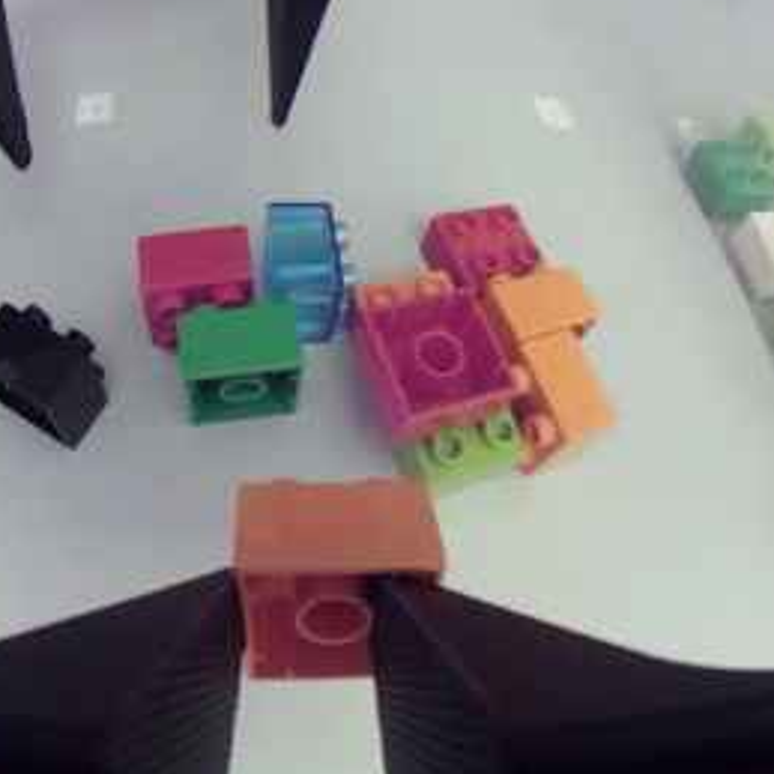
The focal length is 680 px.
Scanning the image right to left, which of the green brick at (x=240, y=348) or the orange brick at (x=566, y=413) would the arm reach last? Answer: the green brick
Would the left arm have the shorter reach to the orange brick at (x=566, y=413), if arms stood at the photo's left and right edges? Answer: no
